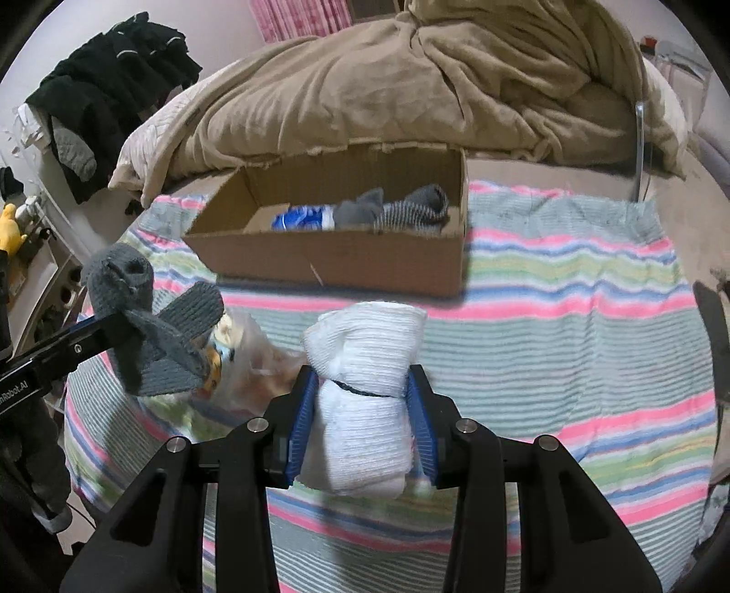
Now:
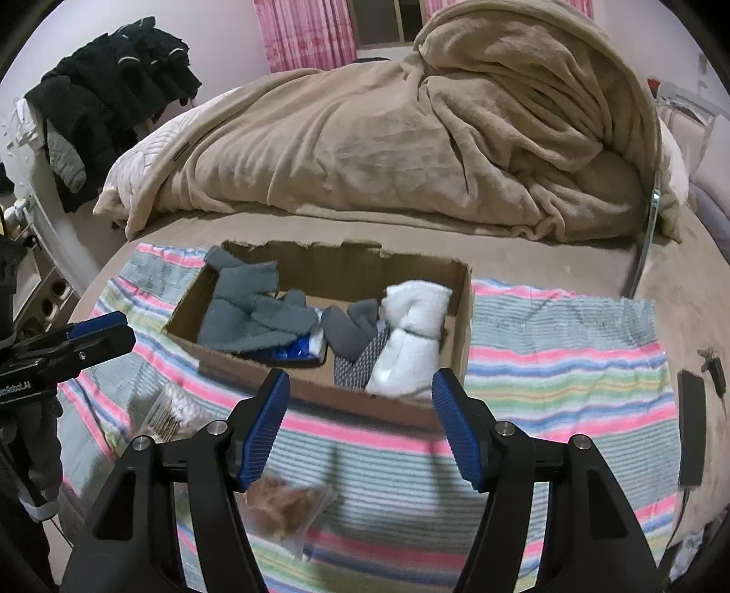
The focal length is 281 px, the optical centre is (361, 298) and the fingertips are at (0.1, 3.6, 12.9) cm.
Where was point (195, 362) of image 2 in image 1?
[212, 277]
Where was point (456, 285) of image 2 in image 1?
[455, 173]
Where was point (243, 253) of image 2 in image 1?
[259, 172]
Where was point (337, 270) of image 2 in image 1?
[347, 176]
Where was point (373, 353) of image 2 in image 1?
[381, 223]
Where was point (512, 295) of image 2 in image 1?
[512, 192]
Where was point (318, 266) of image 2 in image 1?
[328, 172]
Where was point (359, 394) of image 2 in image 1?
[368, 233]
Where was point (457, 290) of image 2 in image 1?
[456, 178]
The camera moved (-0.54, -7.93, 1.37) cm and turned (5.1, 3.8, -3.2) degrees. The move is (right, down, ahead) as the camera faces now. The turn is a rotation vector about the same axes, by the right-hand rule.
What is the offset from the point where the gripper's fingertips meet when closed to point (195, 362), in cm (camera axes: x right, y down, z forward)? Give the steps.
Same point in image 1: (212, 277)
Lens distortion: too large to triangulate
Depth ≈ 26.9 cm
Right of the camera ≈ -18.6 cm
Down from the camera ≈ 7.1 cm
From the fingertips = (right, down, depth) − fingertips = (-18.6, 7.1, 26.9) − (0.1, 3.6, 12.9) = (-18.7, 3.5, 14.0) cm
If I closed now, would that point be between the fingertips? no
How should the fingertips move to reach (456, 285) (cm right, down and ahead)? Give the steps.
Same point in image 1: (455, 173)
Lens distortion: too large to triangulate
Depth ≈ 23.0 cm
Right of the camera ≈ 8.2 cm
Down from the camera ≈ -1.1 cm
From the fingertips = (right, down, depth) − fingertips = (8.2, -1.1, 23.0) − (0.1, 3.6, 12.9) = (8.1, -4.7, 10.1) cm
If I closed now, would that point be between the fingertips? no
